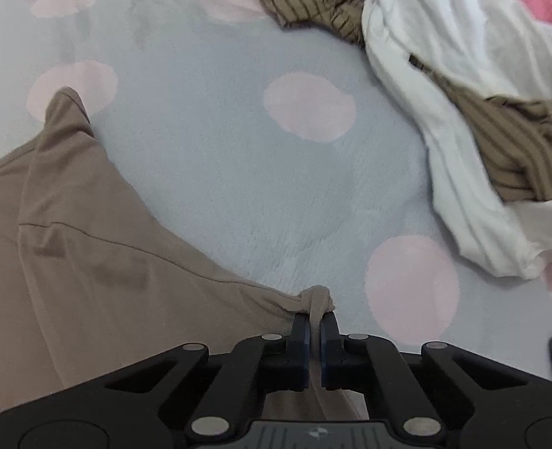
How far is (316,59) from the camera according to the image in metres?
0.285

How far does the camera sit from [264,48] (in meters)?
0.279

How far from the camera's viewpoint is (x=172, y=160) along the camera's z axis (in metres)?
0.215

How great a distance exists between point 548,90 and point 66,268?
35.1 cm

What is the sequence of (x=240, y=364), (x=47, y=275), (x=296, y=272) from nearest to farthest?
(x=240, y=364) < (x=47, y=275) < (x=296, y=272)

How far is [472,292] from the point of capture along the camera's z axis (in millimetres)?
217

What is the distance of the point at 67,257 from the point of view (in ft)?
0.512

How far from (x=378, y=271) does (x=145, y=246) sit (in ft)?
0.438

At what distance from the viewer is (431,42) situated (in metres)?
0.265

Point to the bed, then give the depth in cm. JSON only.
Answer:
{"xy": [228, 183], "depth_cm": 21.6}

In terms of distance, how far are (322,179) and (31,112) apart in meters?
0.215

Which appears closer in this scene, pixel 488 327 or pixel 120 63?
pixel 488 327

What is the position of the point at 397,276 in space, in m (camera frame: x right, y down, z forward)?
(0.074, 0.032, 0.212)

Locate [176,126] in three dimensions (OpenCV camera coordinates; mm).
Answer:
(-67, -64, 227)

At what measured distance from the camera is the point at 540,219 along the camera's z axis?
214mm

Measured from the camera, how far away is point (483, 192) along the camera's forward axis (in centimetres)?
21.8

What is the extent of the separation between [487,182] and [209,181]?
0.616 feet

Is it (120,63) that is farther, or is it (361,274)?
(120,63)
